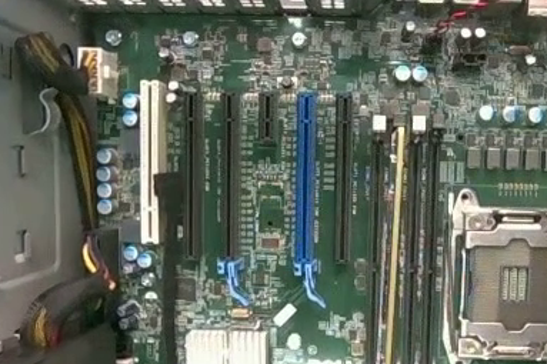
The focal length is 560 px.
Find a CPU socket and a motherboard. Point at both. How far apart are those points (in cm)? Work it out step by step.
CPU socket: at (512, 277), depth ~ 31.0 cm
Motherboard: at (444, 203), depth ~ 30.9 cm
Difference in the image plane ~ 5.5 cm
Depth difference = 31.0 - 30.9 = 0.1 cm
Straight-line distance = sqrt(difference in the image plane**2 + depth difference**2) = sqrt(5.5**2 + 0.1**2) = 5.5 cm
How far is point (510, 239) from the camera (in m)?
0.30
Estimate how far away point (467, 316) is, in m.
0.31
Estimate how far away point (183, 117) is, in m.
0.30
